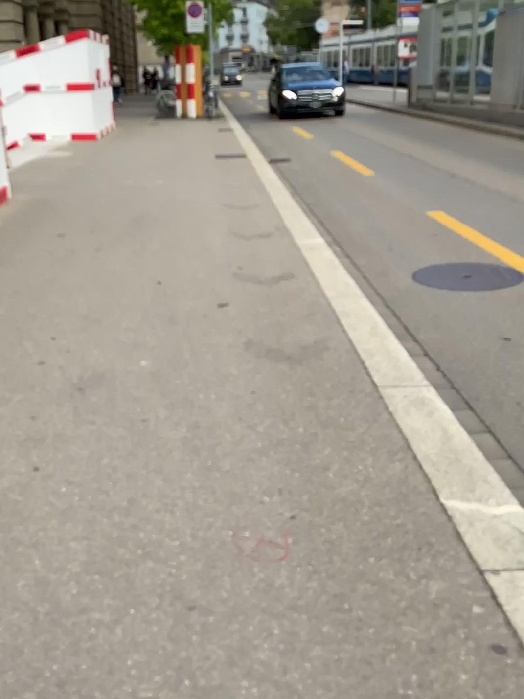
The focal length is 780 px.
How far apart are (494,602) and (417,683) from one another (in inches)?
15.5

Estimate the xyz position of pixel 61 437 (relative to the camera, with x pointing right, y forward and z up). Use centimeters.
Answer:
(-76, 295, -33)

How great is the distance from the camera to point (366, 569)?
7.40ft

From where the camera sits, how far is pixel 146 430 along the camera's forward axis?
119 inches

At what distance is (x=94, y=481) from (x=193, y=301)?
6.90 feet

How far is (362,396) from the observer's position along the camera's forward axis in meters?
3.42

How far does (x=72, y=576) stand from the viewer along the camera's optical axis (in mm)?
2176

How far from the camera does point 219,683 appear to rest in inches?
72.1

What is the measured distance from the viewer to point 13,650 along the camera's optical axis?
1.90m

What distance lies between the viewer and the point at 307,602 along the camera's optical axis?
6.93ft

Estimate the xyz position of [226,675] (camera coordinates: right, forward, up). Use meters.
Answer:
(-0.08, 1.86, -0.76)

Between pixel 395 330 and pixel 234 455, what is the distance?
1732 millimetres

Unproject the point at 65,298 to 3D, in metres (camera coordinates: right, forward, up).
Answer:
(-1.20, 4.66, 0.31)

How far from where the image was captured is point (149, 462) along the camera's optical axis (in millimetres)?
2783

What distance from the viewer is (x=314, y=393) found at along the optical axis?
3.43m

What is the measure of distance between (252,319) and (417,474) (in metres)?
1.78
